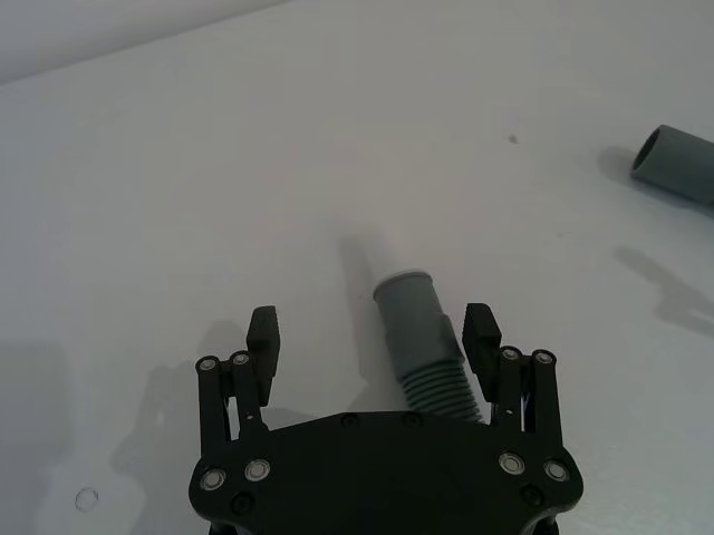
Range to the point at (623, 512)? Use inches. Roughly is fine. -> ~6 in.
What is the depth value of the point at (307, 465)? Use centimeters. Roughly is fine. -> ~10 cm.
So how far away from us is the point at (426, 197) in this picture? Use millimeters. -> ~225 mm.
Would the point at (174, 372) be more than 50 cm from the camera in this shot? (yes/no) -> No.
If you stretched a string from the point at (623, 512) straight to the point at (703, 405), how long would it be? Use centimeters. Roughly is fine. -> ~6 cm.
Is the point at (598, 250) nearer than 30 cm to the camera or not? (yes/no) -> Yes.
